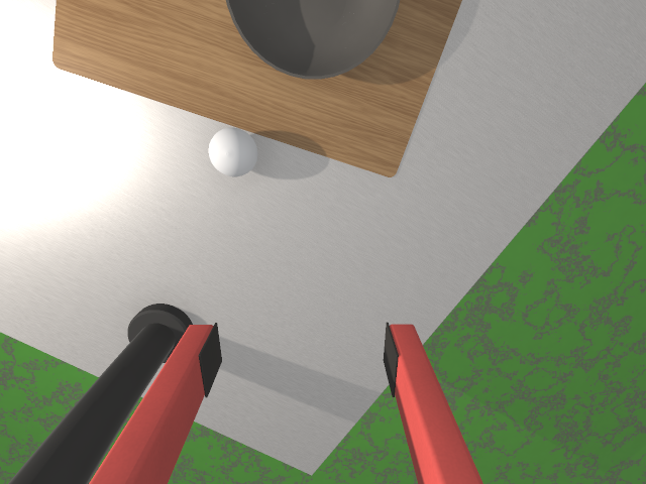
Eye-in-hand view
In this photo, of the ball at pixel (233,151) and the point at (470,277), the one closer to the camera is the ball at pixel (233,151).
The ball at pixel (233,151) and the point at (95,129) are 19.5 cm apart.
The depth of the point at (48,281) is 47.8 cm.
